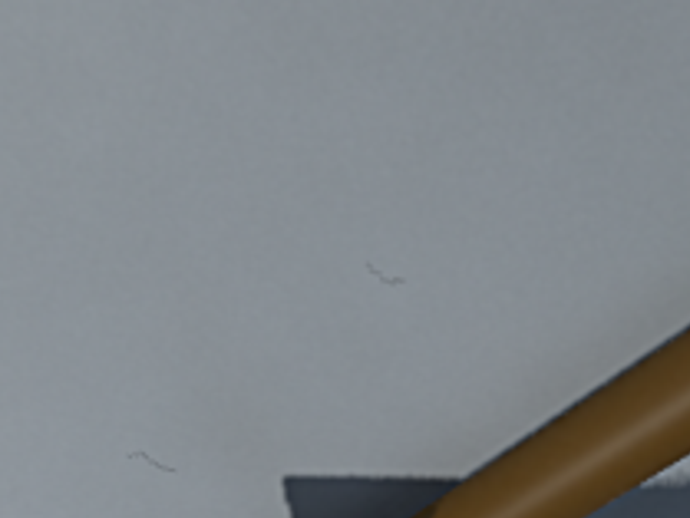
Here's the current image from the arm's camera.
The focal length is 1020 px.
Compare the spot at pixel 447,252 with the spot at pixel 424,489: which one is closer to the camera?
the spot at pixel 447,252
What is the direct line distance between the spot at pixel 328,450 and the pen at 586,460? [mm]
30 mm
how far is the spot at pixel 447,252 from the spot at pixel 348,420 in real life
[mm]
26 mm
I'm checking: the pen at 586,460 further than 200 mm from the camera? Reply YES or NO.
NO
Where along the depth axis is the spot at pixel 252,381, counting from the camera? [mm]
107 mm
How far off is the spot at pixel 133,222 from whoever took this picture? [mm]
95 mm
What's the distance from my viewpoint to the spot at pixel 328,450? [mm]
113 mm
